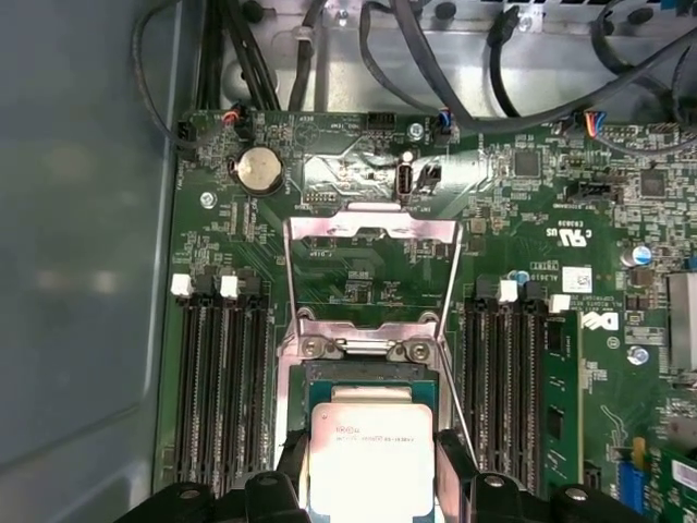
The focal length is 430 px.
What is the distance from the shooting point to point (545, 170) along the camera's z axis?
0.651 ft

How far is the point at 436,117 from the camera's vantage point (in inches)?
7.79

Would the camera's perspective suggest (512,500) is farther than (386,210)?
No

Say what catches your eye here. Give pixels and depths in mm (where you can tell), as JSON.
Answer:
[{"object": "metal load plate", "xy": [370, 227]}, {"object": "socket", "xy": [366, 376], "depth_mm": 157}, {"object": "motherboard", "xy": [523, 218], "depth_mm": 196}]

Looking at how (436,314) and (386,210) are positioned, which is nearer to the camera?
(386,210)

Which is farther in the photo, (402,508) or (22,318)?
(402,508)

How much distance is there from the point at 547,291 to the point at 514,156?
0.209 feet

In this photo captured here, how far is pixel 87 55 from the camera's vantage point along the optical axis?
0.137 metres

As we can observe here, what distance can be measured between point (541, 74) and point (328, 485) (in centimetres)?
21.4

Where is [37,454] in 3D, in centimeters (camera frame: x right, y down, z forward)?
(-8.7, 5.3, 12.1)

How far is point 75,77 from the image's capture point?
13.2 cm

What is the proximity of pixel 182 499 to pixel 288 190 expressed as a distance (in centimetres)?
13.5

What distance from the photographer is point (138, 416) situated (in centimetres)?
17.7

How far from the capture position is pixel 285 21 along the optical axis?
0.738 ft

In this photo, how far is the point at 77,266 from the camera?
136mm

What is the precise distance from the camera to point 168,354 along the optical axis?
190mm

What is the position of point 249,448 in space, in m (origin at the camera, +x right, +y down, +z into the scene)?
(-0.042, 0.079, 0.186)

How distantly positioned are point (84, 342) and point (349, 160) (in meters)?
0.129
